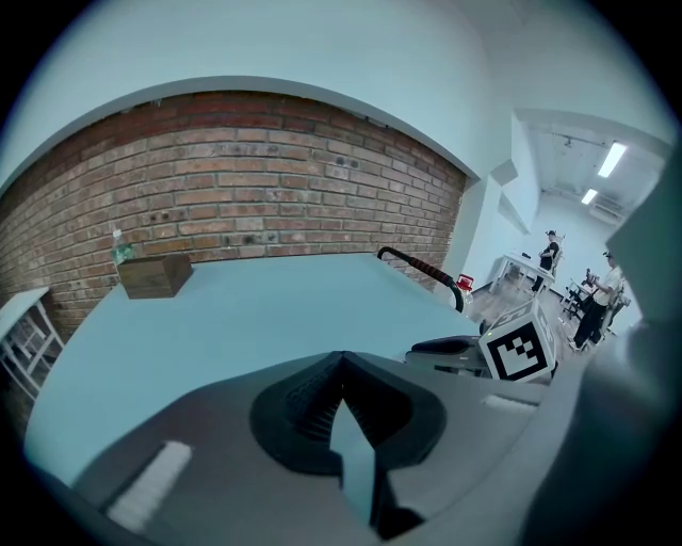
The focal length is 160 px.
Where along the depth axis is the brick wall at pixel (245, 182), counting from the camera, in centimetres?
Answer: 50.9 cm
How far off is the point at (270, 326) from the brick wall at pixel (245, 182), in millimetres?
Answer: 530 mm
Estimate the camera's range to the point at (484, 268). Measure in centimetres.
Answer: 155.8 cm
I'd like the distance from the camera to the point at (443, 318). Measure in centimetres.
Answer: 42.5 cm
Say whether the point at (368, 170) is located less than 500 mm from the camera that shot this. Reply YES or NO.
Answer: NO
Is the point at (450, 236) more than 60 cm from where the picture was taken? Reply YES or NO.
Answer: YES
